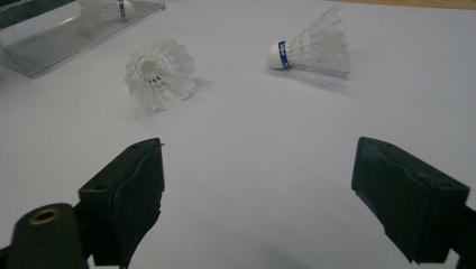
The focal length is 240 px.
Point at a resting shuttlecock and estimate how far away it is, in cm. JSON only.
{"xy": [312, 53], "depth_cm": 22.7}
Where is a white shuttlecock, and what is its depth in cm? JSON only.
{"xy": [159, 67], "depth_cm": 21.7}
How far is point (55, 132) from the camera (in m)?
0.227
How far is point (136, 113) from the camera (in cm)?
23.2
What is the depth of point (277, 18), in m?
0.345
